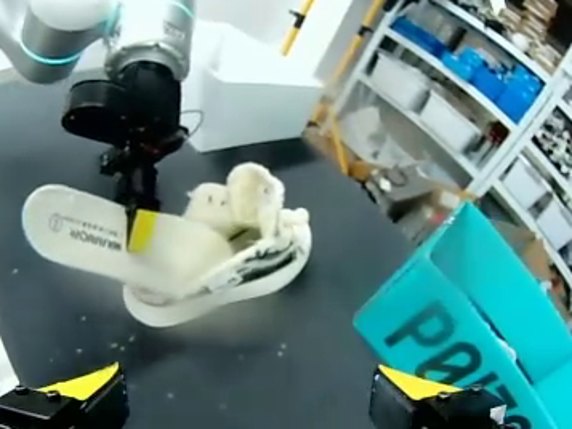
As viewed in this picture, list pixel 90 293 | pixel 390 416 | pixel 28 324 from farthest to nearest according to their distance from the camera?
pixel 90 293 > pixel 28 324 > pixel 390 416

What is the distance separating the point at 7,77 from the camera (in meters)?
0.791

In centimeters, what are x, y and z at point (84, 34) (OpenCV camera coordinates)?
(-21.0, -20.6, 28.4)

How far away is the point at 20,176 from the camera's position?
37.0cm

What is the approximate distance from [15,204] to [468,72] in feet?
7.647

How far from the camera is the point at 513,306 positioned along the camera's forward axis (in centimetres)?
52.5

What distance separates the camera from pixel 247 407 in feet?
0.992

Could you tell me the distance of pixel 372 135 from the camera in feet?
8.458

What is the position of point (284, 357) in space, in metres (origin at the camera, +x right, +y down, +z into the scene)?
(0.000, 0.163, 0.364)

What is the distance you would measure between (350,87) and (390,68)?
0.391 metres

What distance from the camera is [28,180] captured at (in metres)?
0.374

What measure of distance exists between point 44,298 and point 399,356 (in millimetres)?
434

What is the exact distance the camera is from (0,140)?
398 mm

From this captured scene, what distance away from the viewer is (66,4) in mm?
254

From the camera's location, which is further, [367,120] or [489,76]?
[367,120]

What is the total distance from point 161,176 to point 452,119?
2030mm

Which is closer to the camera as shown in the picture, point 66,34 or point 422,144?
point 66,34

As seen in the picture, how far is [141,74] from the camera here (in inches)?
11.43

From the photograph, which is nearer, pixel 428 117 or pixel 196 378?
pixel 196 378

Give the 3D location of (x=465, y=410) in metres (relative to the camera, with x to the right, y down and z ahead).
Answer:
(0.049, 0.049, 0.069)

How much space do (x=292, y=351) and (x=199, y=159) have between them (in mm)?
352

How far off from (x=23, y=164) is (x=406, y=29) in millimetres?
2448

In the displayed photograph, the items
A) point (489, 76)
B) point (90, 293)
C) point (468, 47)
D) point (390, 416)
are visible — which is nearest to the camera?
point (390, 416)
